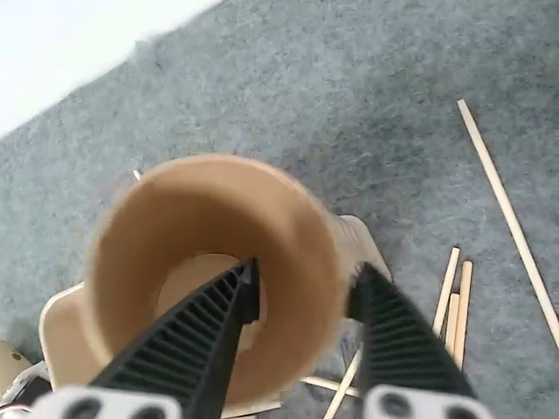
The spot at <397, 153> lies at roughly 29.4 cm from the camera.
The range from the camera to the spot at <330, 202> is 31.1 cm.
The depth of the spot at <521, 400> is 24.7 cm.
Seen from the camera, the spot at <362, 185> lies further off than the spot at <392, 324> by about 20.1 cm.
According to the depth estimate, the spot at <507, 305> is 25.6 cm from the camera.
